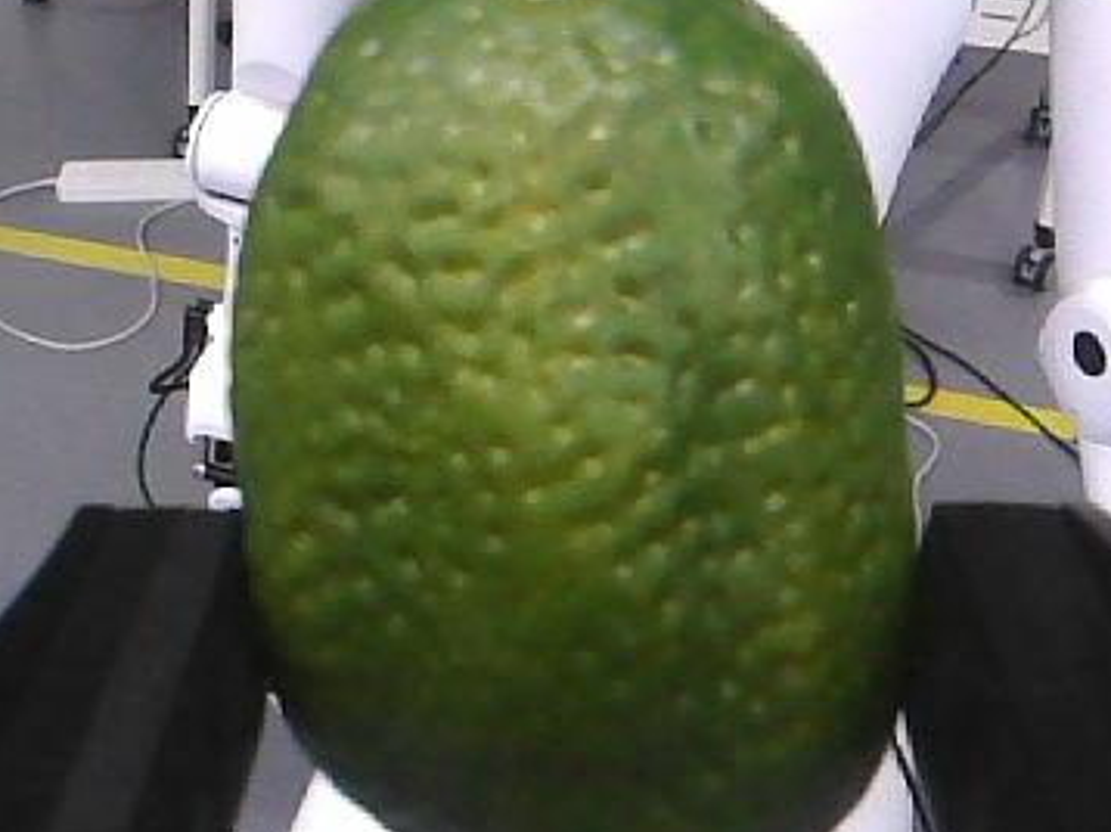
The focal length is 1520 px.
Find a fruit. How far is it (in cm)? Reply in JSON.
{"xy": [569, 370], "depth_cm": 10.3}
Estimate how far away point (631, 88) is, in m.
0.106
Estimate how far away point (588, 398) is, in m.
0.103
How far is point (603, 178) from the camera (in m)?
0.104
